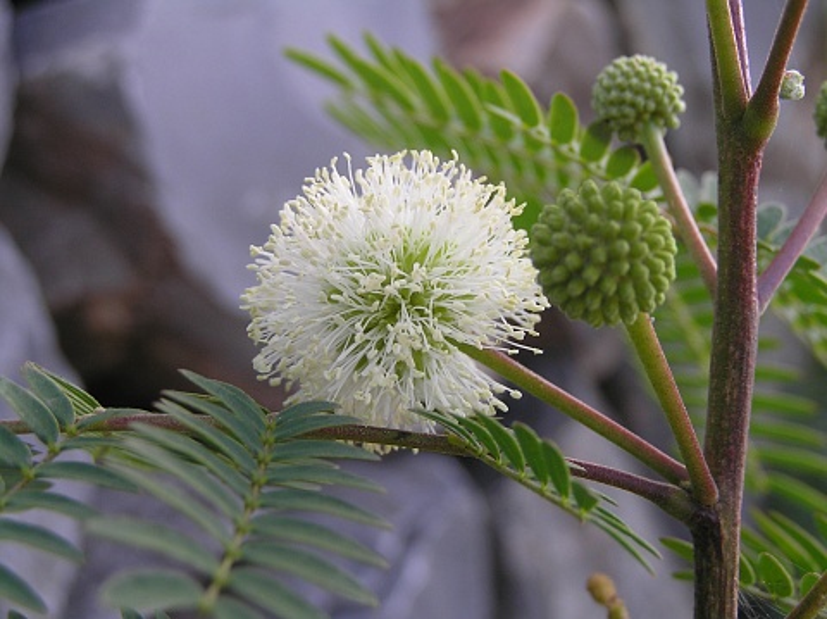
To grasp the green spherical bud at (x=603, y=254), the gripper must open about 1.0 centimeters.
The estimated width of the spherical flower head at (x=391, y=290) is 2.3 centimeters.
